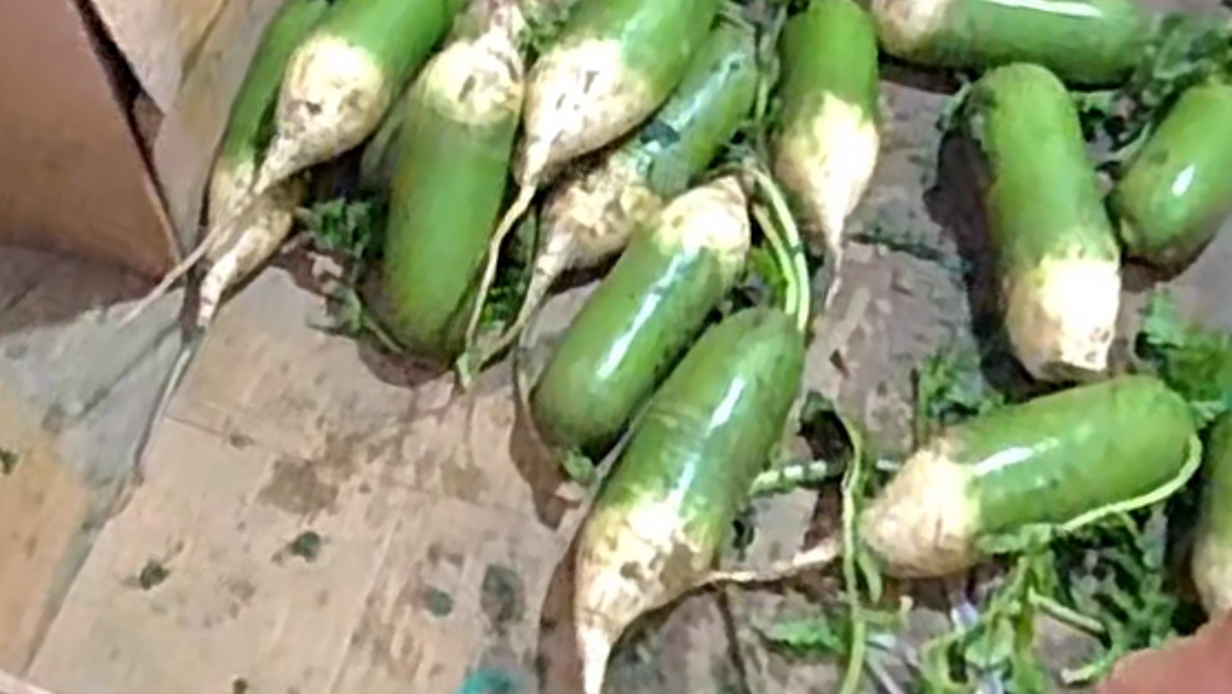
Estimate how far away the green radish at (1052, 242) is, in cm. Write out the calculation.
Opposite edges: (1019, 63), (1077, 382)
Actual size ≈ 19.1 cm
Apparent size = √((1077 - 1019)² + (382 - 63)²) = 324 px
Focal length ≈ 1350 px
Distance from the camera = focal length × actual size / apparent size = 1350 × 19.1 / 324 = 79.6 cm
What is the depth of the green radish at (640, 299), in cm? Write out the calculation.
Opposite edges: (744, 186), (545, 446)
Actual size ≈ 18.4 cm
Apparent size = √((744 - 545)² + (446 - 186)²) = 327 px
Distance from the camera = focal length × actual size / apparent size = 1350 × 18.4 / 327 = 76.0 cm
